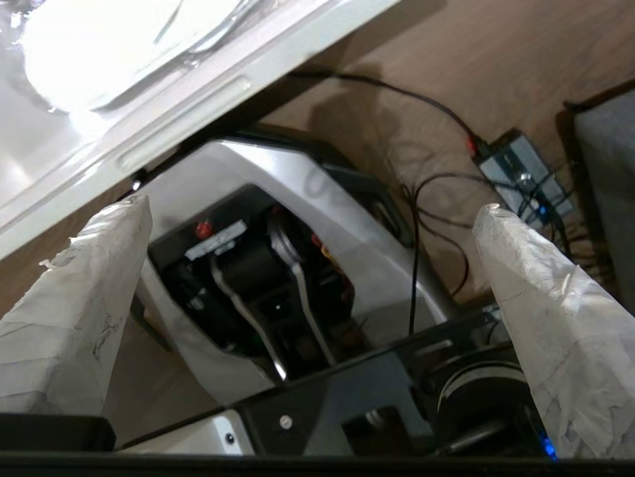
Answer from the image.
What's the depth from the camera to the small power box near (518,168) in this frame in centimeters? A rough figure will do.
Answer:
~86 cm.
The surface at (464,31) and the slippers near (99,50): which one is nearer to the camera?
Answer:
The slippers near (99,50).
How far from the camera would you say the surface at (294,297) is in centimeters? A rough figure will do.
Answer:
~84 cm.
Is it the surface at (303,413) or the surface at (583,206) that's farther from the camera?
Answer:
The surface at (583,206).
